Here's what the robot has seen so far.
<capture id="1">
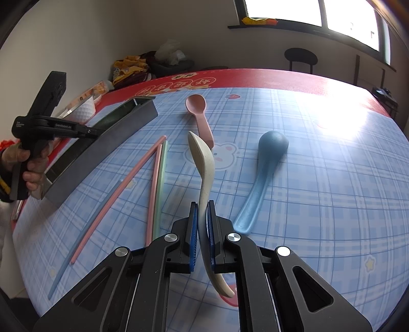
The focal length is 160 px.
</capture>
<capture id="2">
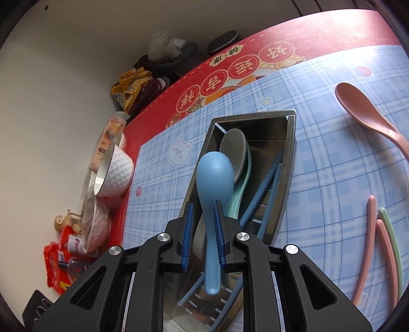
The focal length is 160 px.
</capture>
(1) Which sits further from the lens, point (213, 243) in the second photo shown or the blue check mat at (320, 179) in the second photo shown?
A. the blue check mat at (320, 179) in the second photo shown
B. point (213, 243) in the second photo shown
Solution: B
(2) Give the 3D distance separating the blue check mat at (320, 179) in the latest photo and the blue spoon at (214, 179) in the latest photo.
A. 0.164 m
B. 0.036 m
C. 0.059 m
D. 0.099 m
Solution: D
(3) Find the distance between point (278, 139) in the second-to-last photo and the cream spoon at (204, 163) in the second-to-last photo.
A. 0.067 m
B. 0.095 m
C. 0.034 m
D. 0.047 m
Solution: B
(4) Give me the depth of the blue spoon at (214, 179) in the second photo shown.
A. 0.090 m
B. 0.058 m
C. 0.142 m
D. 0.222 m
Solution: C
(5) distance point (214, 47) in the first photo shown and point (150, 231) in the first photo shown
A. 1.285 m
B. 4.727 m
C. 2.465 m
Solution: A
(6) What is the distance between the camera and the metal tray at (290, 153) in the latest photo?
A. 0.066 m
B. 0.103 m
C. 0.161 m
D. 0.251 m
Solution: B
